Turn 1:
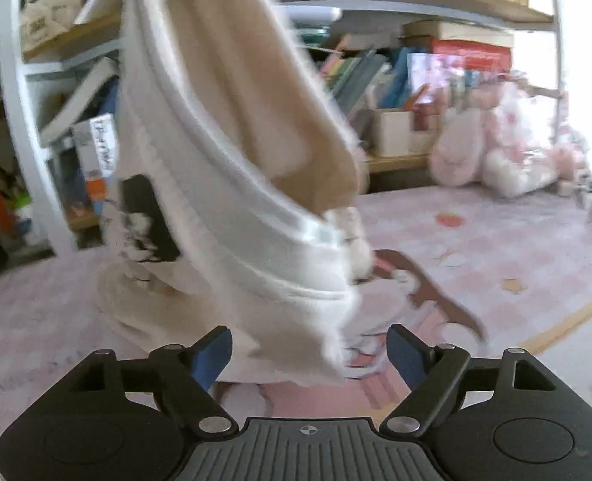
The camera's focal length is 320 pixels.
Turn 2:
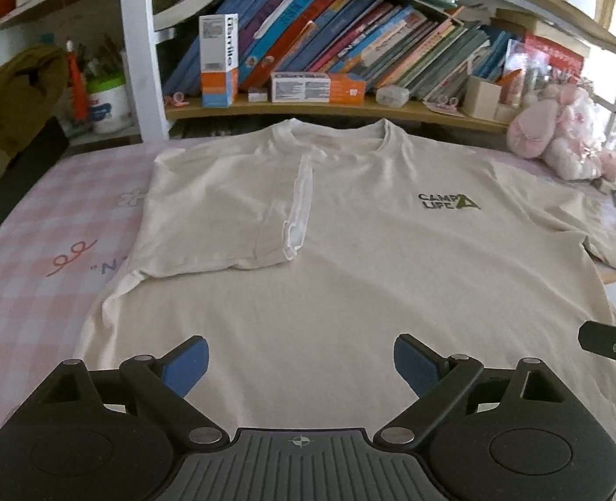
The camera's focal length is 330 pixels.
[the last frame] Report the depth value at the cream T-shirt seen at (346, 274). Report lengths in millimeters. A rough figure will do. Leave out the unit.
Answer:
261
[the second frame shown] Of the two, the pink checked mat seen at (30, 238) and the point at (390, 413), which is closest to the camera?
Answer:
point at (390, 413)
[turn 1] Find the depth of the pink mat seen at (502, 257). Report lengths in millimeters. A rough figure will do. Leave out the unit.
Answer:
294
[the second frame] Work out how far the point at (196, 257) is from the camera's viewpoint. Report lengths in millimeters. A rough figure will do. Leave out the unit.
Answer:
265
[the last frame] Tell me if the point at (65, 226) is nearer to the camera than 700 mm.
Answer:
yes
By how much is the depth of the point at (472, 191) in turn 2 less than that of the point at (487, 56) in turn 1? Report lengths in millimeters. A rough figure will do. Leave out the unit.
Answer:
76
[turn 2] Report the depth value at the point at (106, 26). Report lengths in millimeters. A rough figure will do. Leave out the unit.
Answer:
483
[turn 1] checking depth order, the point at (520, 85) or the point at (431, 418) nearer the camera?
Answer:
point at (431, 418)
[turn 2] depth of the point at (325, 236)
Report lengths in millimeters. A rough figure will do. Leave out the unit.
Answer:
295
